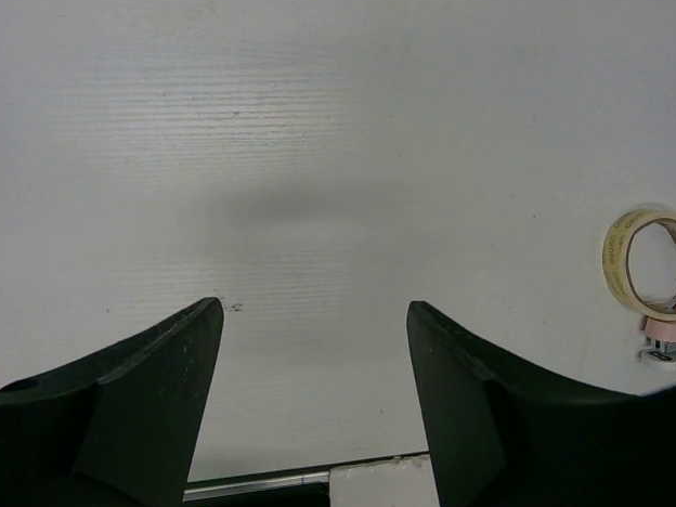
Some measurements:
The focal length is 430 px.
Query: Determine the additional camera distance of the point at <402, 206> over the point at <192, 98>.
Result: 4.0 cm
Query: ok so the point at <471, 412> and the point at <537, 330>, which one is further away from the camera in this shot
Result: the point at <537, 330>
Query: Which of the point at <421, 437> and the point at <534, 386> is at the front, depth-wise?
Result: the point at <534, 386>
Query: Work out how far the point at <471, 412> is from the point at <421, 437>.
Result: 28.7 cm
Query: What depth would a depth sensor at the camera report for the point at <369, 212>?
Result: 29.8 cm
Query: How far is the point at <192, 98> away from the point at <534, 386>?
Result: 25.6 cm
